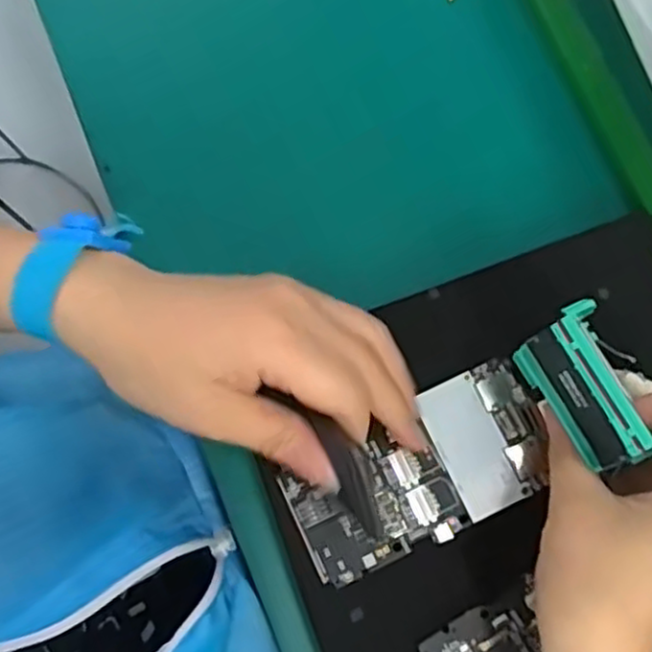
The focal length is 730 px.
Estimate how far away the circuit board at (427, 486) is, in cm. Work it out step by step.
Endpoints: (300, 534), (535, 410)
Actual size: about 13.0 cm
Size in the image = sqrt((535 - 300)^2 + (534 - 410)^2) = 266 px
Distance = focal length * actual size / size in the image = 730 * 13.0 / 266 = 35.7 cm
